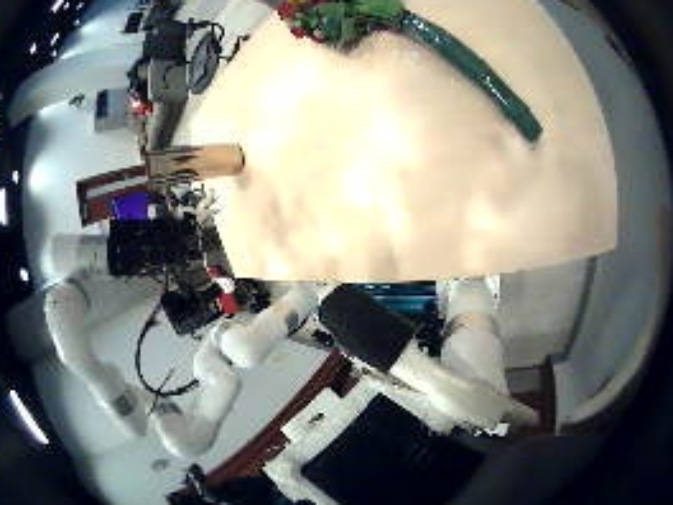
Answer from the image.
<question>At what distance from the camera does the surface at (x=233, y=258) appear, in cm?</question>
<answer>Approximately 79.5cm.</answer>
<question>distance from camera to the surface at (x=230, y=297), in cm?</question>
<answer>Looks like 176.2cm.</answer>
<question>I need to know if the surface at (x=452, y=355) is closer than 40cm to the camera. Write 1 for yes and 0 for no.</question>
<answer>1</answer>
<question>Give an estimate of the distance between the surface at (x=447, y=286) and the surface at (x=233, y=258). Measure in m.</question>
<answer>Estimated: 0.802m.</answer>
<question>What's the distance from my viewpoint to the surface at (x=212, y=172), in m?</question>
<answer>Around 0.463m.</answer>
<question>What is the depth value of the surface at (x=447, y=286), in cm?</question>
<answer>Somewhere near 41.6cm.</answer>
